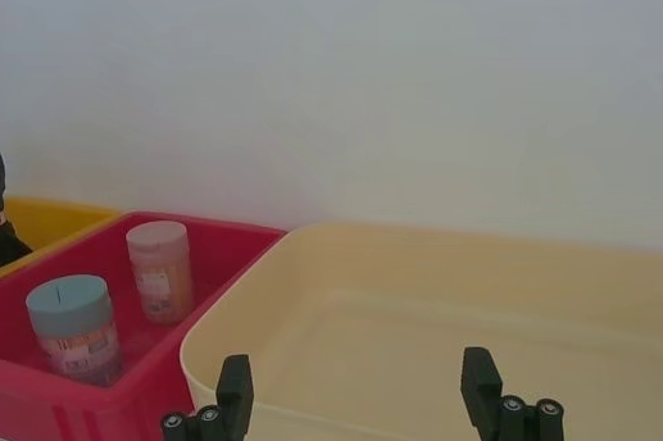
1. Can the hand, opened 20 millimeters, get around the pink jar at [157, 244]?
nope
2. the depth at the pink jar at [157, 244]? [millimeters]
412
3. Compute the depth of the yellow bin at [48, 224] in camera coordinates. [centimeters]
54.0
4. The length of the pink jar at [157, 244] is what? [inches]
3.5
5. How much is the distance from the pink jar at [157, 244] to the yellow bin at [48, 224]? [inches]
8.3
